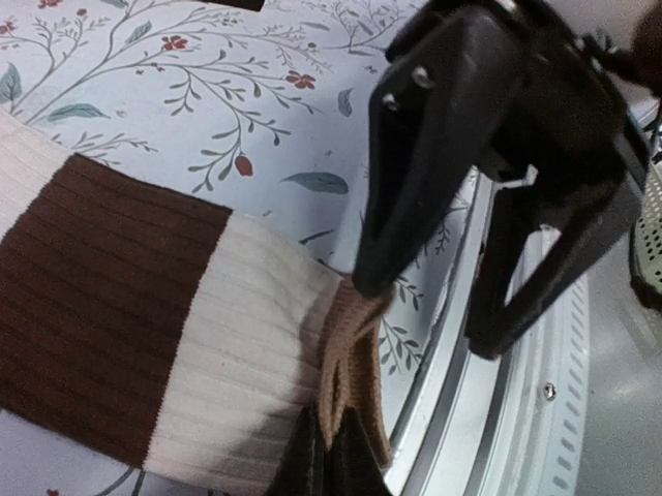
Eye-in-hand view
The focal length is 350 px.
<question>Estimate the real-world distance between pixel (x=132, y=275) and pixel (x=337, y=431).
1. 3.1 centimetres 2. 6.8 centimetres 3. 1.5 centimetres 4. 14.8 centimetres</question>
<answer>2.</answer>
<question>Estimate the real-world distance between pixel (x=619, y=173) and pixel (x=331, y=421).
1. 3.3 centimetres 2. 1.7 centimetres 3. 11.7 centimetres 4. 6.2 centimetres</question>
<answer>3.</answer>
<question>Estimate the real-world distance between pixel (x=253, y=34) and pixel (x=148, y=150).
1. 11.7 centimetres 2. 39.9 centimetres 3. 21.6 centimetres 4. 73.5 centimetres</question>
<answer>1.</answer>
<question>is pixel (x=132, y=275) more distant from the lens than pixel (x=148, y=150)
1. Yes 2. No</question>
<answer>2.</answer>
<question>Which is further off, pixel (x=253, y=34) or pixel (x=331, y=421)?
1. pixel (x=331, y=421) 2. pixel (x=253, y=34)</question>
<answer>2.</answer>
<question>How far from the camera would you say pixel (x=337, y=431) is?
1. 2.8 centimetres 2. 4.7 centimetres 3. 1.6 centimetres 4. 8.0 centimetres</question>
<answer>4.</answer>
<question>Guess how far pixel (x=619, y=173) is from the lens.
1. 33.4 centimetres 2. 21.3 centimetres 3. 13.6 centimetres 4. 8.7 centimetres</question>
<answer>4.</answer>
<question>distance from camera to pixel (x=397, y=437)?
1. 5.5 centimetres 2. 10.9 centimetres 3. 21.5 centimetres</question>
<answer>2.</answer>
